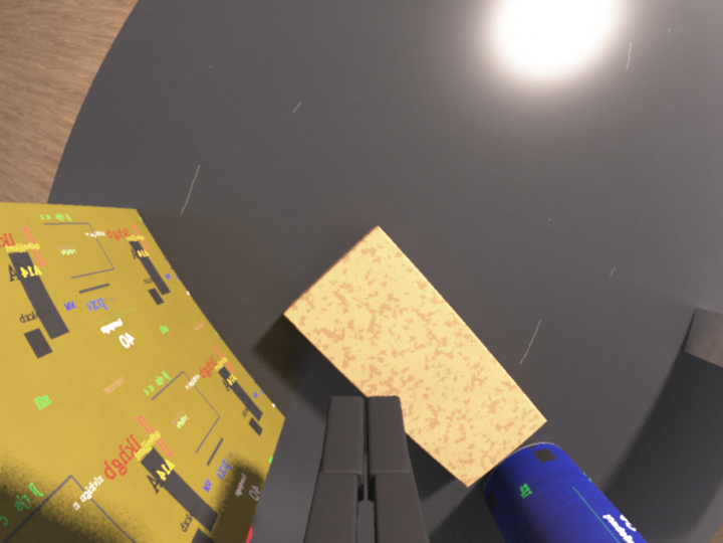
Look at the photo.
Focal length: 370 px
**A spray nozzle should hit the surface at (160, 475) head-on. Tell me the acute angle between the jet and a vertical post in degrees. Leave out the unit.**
90

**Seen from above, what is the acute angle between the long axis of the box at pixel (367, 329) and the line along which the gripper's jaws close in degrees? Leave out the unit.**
48

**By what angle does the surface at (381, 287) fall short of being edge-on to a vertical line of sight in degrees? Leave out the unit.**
90

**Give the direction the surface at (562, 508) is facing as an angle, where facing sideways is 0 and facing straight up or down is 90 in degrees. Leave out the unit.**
0

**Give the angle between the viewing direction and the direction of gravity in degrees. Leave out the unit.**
7

